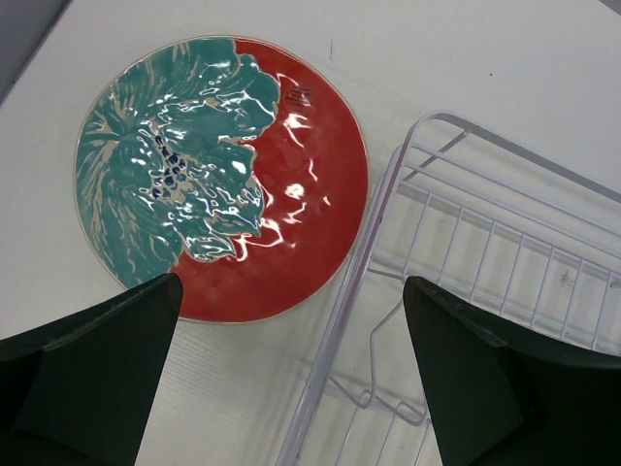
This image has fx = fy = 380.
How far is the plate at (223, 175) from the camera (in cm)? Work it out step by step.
Actual span ≈ 21.0 cm
Opposite edges: (75, 179), (367, 179)
Apparent span = 367 − 75 = 292 px
Depth = focal length × actual span / apparent span = 380 × 21.0 / 292 = 27.3 cm
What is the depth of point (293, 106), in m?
0.29
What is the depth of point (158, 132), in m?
0.28
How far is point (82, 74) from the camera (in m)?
0.29
